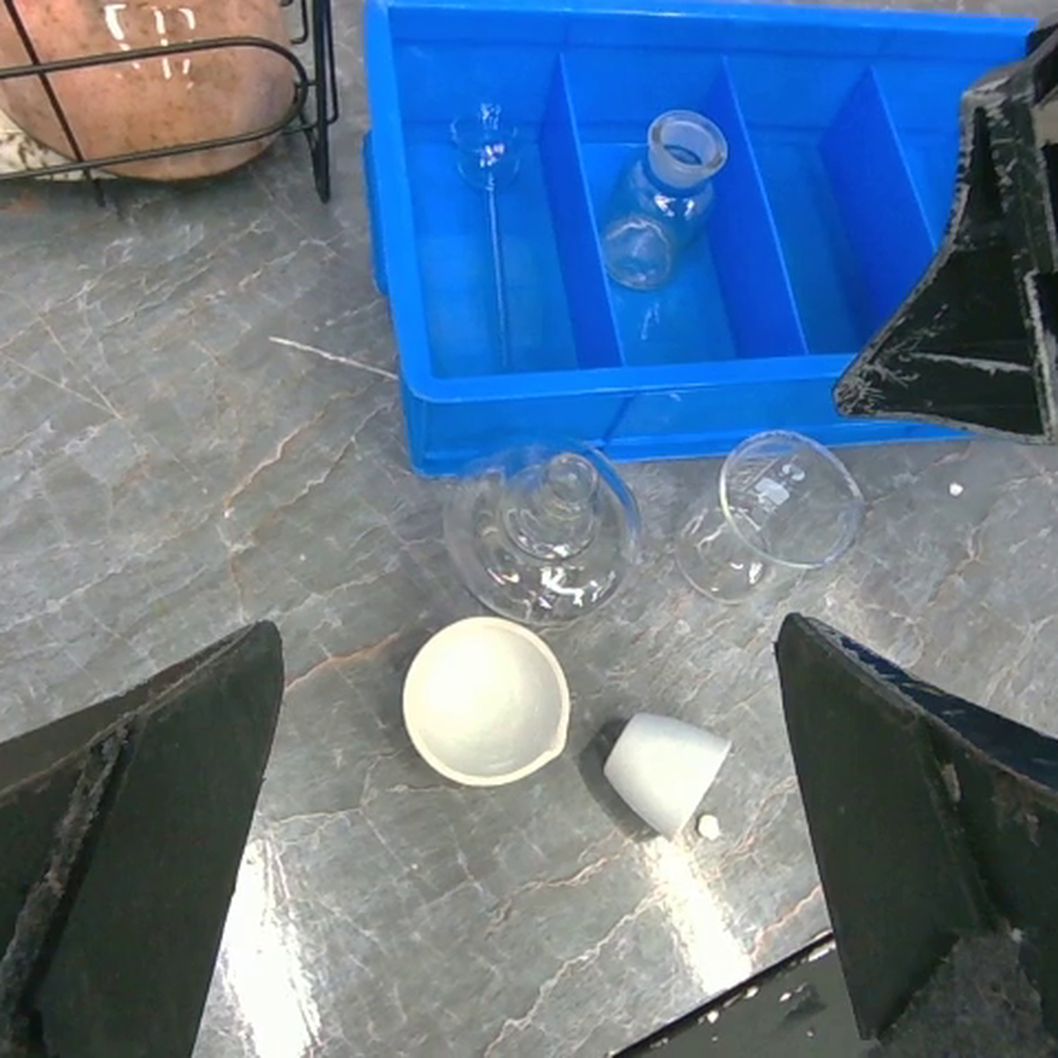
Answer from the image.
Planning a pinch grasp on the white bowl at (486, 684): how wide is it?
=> 2.5 inches.
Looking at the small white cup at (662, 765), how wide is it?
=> 1.5 inches.
